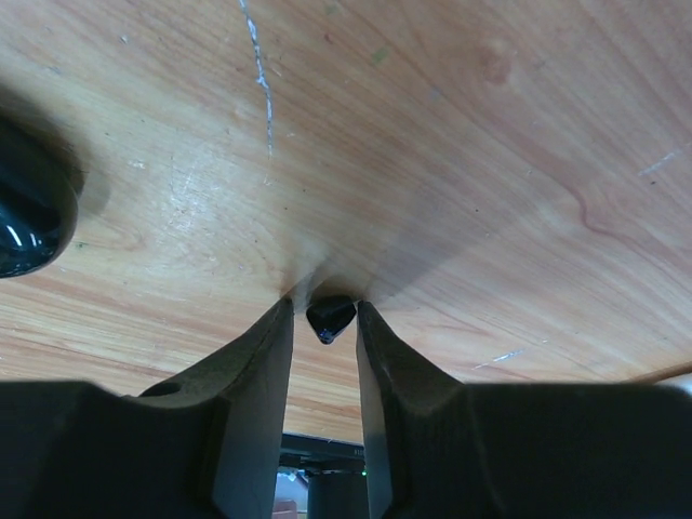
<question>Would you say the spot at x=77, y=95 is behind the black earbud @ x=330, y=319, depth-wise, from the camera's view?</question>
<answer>nope</answer>
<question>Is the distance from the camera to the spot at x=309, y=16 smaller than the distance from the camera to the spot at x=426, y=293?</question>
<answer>yep</answer>
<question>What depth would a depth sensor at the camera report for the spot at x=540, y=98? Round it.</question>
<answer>8 cm</answer>
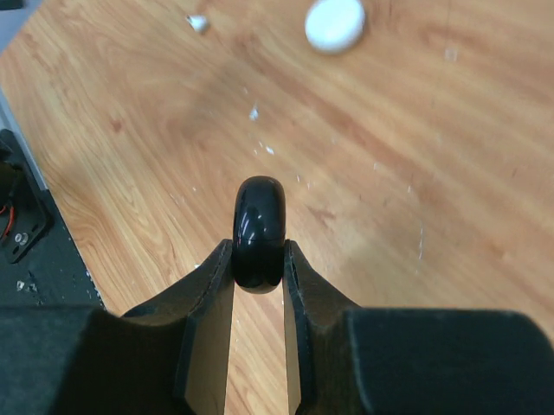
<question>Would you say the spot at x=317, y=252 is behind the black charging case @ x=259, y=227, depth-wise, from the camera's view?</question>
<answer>yep</answer>
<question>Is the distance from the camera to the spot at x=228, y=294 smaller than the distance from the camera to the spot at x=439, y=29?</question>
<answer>yep</answer>
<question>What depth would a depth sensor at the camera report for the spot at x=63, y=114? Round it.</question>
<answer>42 cm</answer>
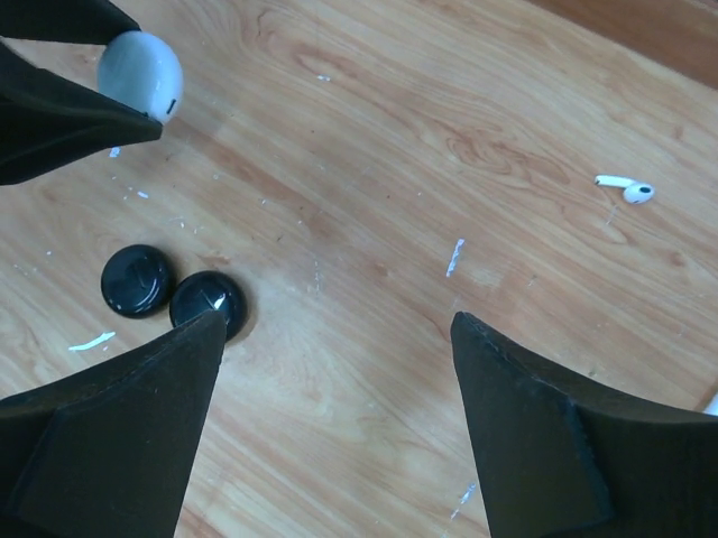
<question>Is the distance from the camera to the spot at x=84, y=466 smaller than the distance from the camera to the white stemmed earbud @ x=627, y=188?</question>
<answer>yep</answer>
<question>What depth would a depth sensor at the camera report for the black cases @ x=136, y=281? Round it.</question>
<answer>28 cm</answer>
